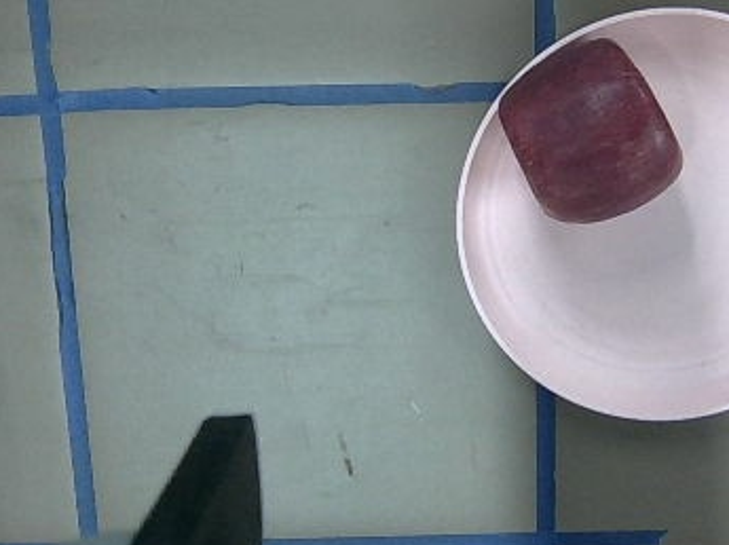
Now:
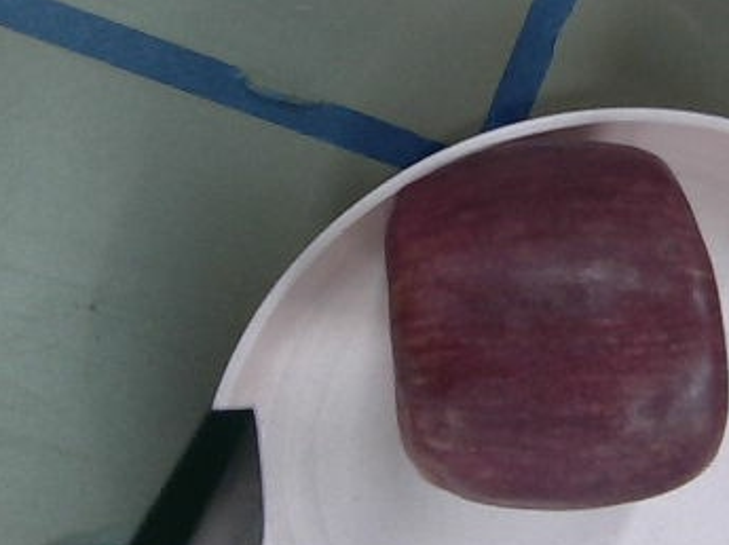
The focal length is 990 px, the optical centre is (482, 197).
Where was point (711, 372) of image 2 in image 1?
[652, 115]
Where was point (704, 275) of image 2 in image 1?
[634, 76]
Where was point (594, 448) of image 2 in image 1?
[615, 165]
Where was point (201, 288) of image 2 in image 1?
[432, 195]
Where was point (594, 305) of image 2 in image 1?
[589, 104]
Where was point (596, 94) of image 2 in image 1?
[583, 26]
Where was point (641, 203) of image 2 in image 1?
[597, 58]
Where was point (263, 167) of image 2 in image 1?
[439, 125]
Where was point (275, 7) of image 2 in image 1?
[417, 47]
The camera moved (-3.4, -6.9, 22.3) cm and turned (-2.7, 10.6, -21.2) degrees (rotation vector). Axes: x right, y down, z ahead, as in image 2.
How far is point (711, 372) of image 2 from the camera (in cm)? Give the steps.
Same point in image 1: (652, 115)
Lens distortion: small
With the camera's turn undone = (652, 115) rotated by (2.7, -10.6, 21.2) degrees = (498, 104)
Shift in y = 104 - 372 = -268 px
Pixels from centre = 104 - 197 = -93 px
Depth = (focal length * move down - pixels from centre * move ahead) / shift = (990 * (-6.9) - (-93) * 22.3) / (-268) = (-6831 - (-2073.9)) / (-268) = -4757.1 / (-268) = 17.8 cm
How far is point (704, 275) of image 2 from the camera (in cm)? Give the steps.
Same point in image 1: (634, 76)
Lens distortion: small
With the camera's turn undone = (634, 76) rotated by (2.7, -10.6, 21.2) degrees = (496, 61)
Shift in y = 61 - 275 = -214 px
Pixels from centre = 61 - 197 = -136 px
Depth = (focal length * move down - pixels from centre * move ahead) / shift = (990 * (-6.9) - (-136) * 22.3) / (-214) = (-6831 - (-3032.8)) / (-214) = -3798.2 / (-214) = 17.7 cm
